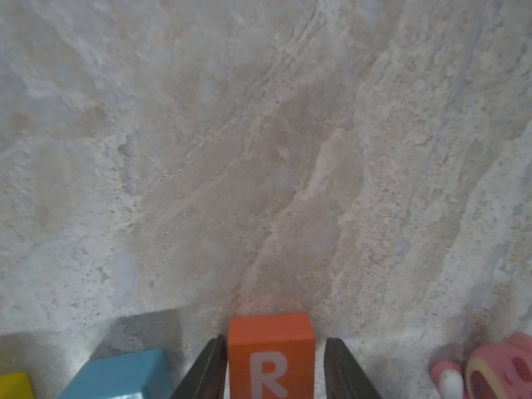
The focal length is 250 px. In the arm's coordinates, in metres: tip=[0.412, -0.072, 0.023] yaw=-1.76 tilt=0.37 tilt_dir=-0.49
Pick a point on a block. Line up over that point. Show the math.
Block: at (271, 342)
Going straight down, the gripper lands at: (275, 350)
Gap right in the image ~ -0.002 m
Gap up in the image ~ 0.008 m
Image right, in the arm's axes = (cos(yaw), sin(yaw)) = (cos(-1.76), sin(-1.76)) = (-0.188, -0.982)
Image up, in the arm's axes = (-sin(yaw), cos(yaw)) = (0.982, -0.188)
Move = gap right * image right + gap up * image up = -0.002 * (-0.188, -0.982) + 0.008 * (0.982, -0.188) = (0.008, 0.000) m
Target = tip + move = (0.412, -0.072) + (0.008, 0.000) = (0.420, -0.072) m
Length of the move = sqrt(0.008**2 + 0.000**2) = 0.008 m
Lined up to begin with (within 0.02 m)? 0.008 < 0.02, so yes
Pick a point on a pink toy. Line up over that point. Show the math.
Pink toy: at (518, 384)
Going straight down, the gripper lands at: (275, 350)
Gap right in the image ~ 0.086 m
Gap up in the image ~ -0.007 m
Image right, in the arm's axes = (cos(yaw), sin(yaw)) = (cos(-1.76), sin(-1.76)) = (-0.188, -0.982)
Image up, in the arm's axes = (-sin(yaw), cos(yaw)) = (0.982, -0.188)
Move = gap right * image right + gap up * image up = 0.086 * (-0.188, -0.982) + (-0.007) * (0.982, -0.188) = (-0.023, -0.083) m
Target = tip + move = (0.412, -0.072) + (-0.023, -0.083) = (0.389, -0.155) m
Length of the move = sqrt((-0.023)**2 + (-0.083)**2) = 0.086 m
Lined up to begin with (within 0.02 m)? 0.086 >= 0.02, so no
